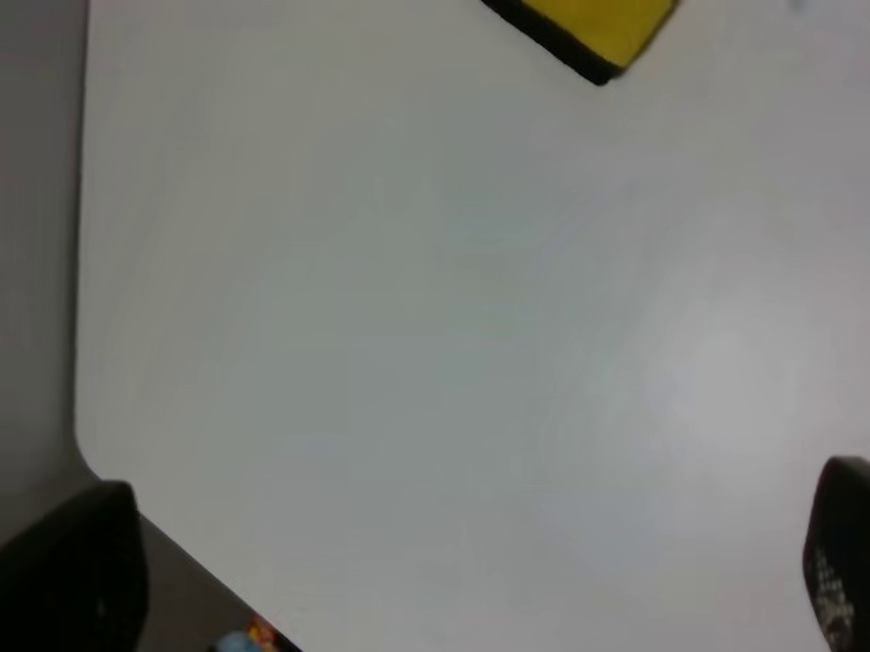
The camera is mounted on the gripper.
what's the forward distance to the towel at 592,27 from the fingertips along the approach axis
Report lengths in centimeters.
25.3 cm
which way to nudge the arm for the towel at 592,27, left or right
right
